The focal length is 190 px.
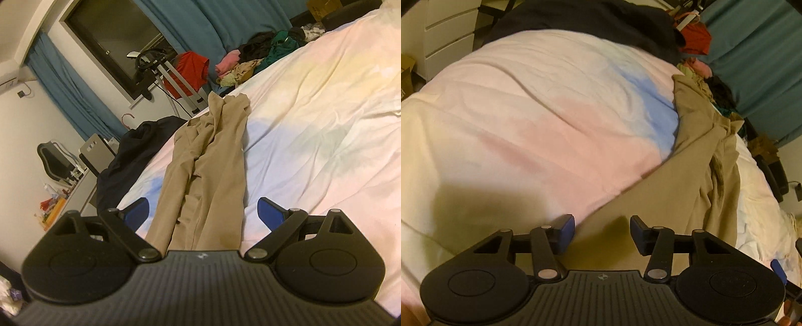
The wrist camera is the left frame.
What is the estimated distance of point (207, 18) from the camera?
1.213 meters

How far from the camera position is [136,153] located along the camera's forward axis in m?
0.638

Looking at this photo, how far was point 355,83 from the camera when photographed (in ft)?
0.901

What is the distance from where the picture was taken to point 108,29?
55.10 inches

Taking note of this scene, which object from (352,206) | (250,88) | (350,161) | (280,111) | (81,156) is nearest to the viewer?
(352,206)

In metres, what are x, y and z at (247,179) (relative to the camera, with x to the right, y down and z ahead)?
(0.076, 0.041, 0.316)

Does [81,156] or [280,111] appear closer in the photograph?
[280,111]

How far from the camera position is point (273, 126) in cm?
36.8

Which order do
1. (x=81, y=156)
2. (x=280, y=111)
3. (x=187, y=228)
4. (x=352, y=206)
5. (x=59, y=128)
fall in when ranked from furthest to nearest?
(x=59, y=128) → (x=81, y=156) → (x=280, y=111) → (x=187, y=228) → (x=352, y=206)

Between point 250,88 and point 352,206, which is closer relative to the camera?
point 352,206

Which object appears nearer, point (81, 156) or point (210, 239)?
point (210, 239)

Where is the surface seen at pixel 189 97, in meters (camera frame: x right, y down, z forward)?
(-0.099, -0.426, 1.295)

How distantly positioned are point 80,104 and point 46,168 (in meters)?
0.778

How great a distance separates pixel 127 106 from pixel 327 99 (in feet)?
5.970

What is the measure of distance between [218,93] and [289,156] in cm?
114.3

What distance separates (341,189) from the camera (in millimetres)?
183

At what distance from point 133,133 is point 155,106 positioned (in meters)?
1.209

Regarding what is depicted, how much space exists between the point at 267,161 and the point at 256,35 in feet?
4.445

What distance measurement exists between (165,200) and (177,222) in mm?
63

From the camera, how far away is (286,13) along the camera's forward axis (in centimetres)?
112.4

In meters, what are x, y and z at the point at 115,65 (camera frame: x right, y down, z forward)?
(-0.922, -0.942, 1.617)

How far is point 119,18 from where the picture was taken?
134.9 centimetres

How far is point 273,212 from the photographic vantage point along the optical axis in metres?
0.110
